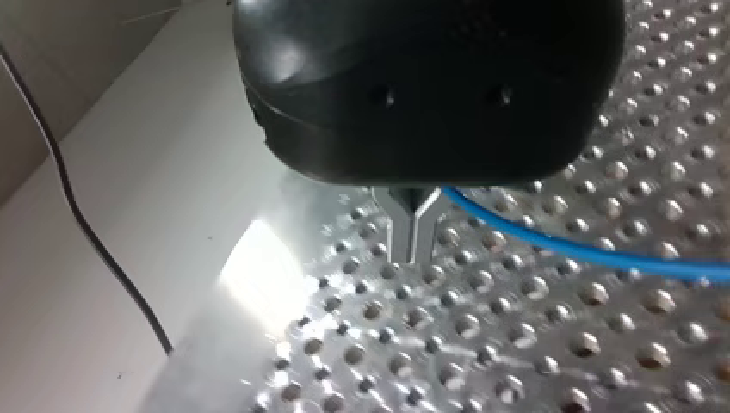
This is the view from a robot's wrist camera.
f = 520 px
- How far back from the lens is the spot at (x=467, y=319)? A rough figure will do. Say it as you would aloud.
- twenty centimetres
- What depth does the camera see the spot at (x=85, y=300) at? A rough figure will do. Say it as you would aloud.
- one hundred forty-seven centimetres
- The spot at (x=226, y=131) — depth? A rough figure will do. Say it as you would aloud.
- one hundred seventy-nine centimetres
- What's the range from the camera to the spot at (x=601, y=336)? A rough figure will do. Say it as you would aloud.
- seventeen centimetres
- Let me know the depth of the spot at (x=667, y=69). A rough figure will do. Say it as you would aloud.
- twenty-four centimetres
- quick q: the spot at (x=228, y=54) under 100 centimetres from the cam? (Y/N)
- N
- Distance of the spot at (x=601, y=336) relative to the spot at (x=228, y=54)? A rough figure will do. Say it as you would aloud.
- two hundred twenty-six centimetres
